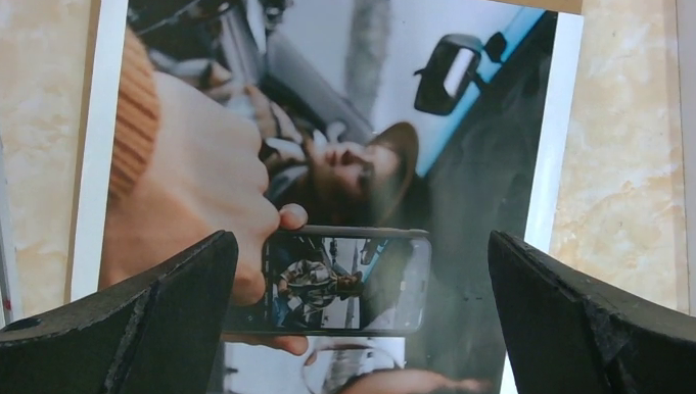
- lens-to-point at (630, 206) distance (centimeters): 28.4
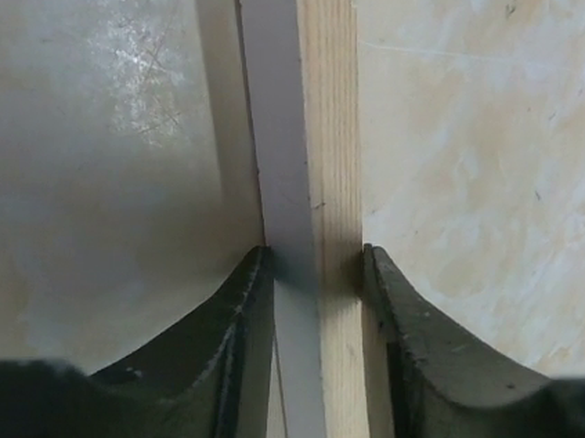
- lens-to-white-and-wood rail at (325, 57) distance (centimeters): 13.1
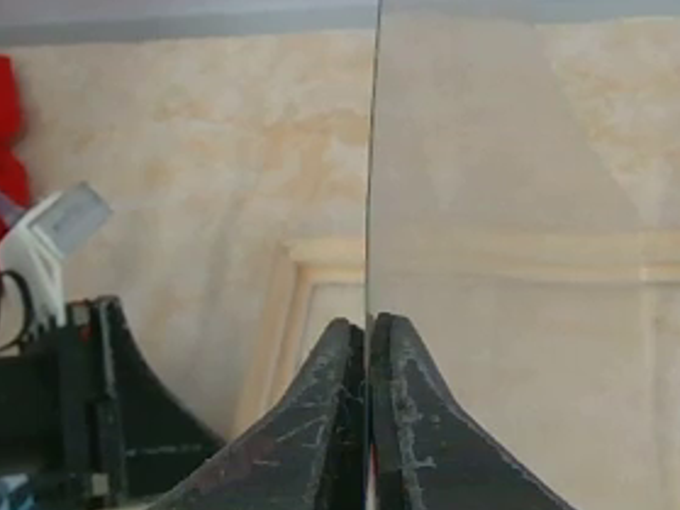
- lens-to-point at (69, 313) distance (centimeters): 51.0
